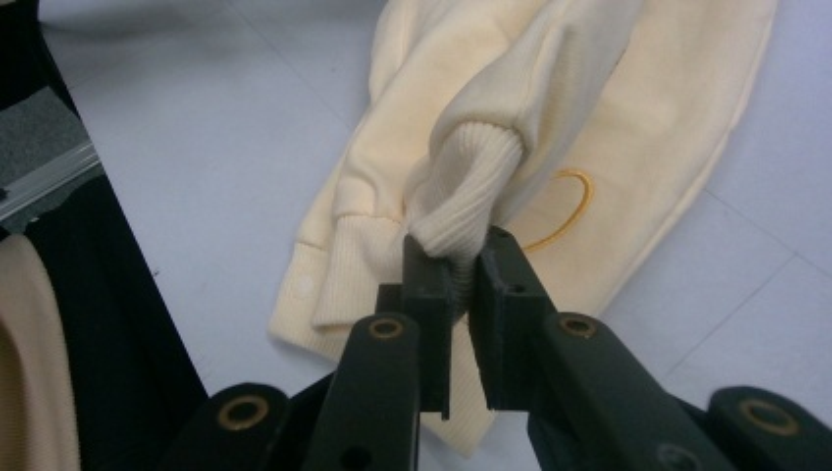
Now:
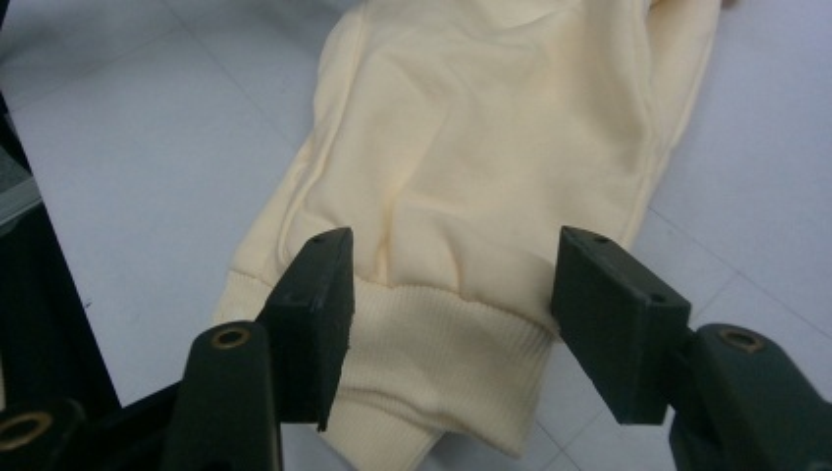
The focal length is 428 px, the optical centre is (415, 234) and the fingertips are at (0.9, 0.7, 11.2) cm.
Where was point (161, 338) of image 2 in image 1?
[229, 306]
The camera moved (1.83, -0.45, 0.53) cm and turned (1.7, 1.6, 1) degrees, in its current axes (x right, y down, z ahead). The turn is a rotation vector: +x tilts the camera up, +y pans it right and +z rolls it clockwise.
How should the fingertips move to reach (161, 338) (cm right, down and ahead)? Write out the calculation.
Same point in image 1: (229, 306)
Lens distortion: small
Corrected for the turn = (229, 306) rotated by (-1.7, -1.6, -1) degrees = (215, 324)
Shift in x = 215 - 161 = 54 px
Pixels from centre = 215 - 415 = -200 px
Depth = (focal length × move right - pixels from centre × move ahead) / shift = (428 × 1.83 - (-200) × 0.53) / 54 = (783.24 - (-106)) / 54 = 889.24 / 54 = 16.5 cm
Right of the camera = (x - centre x) × depth / focal length = (161 - 415) × 16.5 / 428 = -9.8 cm
Down from the camera = (y - centre y) × depth / focal length = (338 - 234) × 16.5 / 428 = 4.0 cm
From the fingertips = (right, down, depth) - fingertips = (-9.8, 4.0, 16.5) - (0.9, 0.7, 11.2) = (-10.7, 3.3, 5.3) cm
Between the fingers? no
